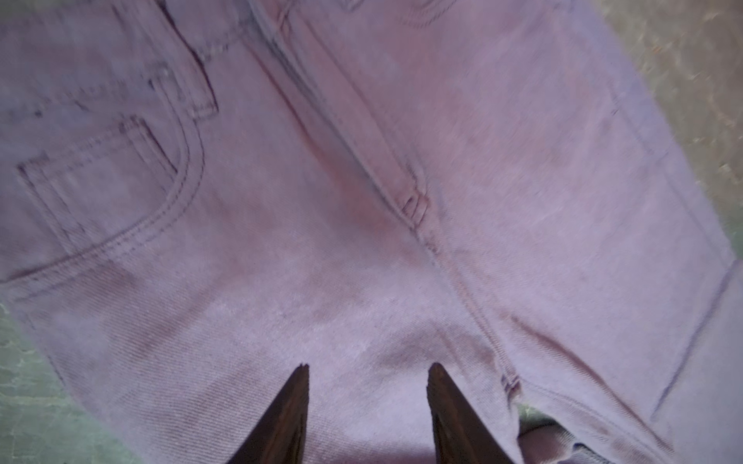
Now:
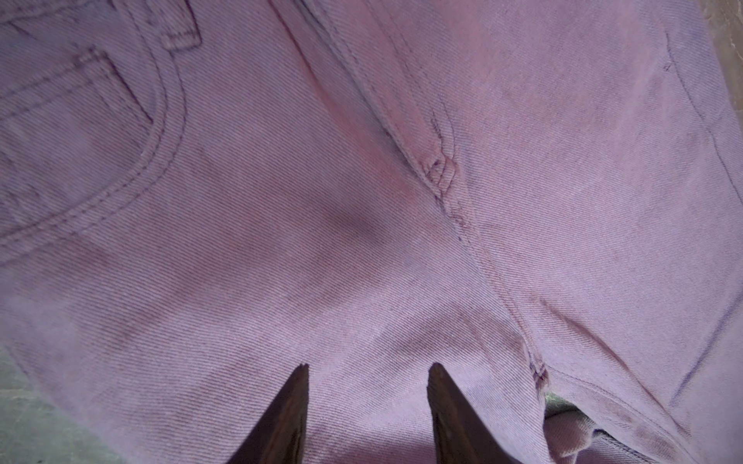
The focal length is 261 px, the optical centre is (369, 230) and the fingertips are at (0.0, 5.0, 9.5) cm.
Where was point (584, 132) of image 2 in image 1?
[542, 169]
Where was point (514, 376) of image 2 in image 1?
[485, 386]
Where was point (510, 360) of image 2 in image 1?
[481, 372]
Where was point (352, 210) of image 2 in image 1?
[338, 240]
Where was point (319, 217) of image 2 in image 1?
[310, 246]
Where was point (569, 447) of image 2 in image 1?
[546, 458]
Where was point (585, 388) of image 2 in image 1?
[559, 400]
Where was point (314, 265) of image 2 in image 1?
[306, 287]
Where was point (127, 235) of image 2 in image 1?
[152, 262]
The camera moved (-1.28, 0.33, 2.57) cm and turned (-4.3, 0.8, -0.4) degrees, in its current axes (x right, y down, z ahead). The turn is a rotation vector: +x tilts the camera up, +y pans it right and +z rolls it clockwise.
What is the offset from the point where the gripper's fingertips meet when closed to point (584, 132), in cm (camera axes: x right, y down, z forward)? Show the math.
In image 1: (542, 169)
Lens distortion: small
Corrected for the turn = (542, 169) rotated by (4.3, -0.8, 0.4) degrees = (541, 150)
Disparity in x = 541 - 584 = -43 px
Pixels from centre = 541 - 369 = 172 px
Depth = (focal length * move right - pixels from centre * move ahead) / disparity = (261 * (-1.28) - 172 * 2.57) / (-43) = (-334.08 - 442.04) / (-43) = -776.12 / (-43) = 18.0 cm
Right of the camera ~ 14.9 cm
Down from the camera ~ -6.3 cm
Offset = (right, down, depth) - fingertips = (14.9, -6.3, 18.0) - (0.0, 5.0, 9.5) = (14.9, -11.3, 8.5) cm
Is that point where the fingertips would close? no
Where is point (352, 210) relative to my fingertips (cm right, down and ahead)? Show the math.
In image 1: (338, 240)
Lens distortion: small
Corrected for the turn = (338, 240) rotated by (4.3, -0.8, 0.4) degrees = (334, 220)
Disparity in x = 334 - 352 = -18 px
Pixels from centre = 334 - 369 = -35 px
Depth = (focal length * move right - pixels from centre * move ahead) / disparity = (261 * (-1.28) - (-35) * 2.57) / (-18) = (-334.08 - (-89.95)) / (-18) = -244.13 / (-18) = 13.6 cm
Right of the camera = (x - centre x) * depth / focal length = (352 - 369) * 13.6 / 261 = -0.9 cm
Down from the camera = (y - centre y) * depth / focal length = (210 - 230) * 13.6 / 261 = -1.0 cm
Offset = (right, down, depth) - fingertips = (-0.9, -1.0, 13.6) - (0.0, 5.0, 9.5) = (-0.9, -6.0, 4.1) cm
Is that point where the fingertips would close? no
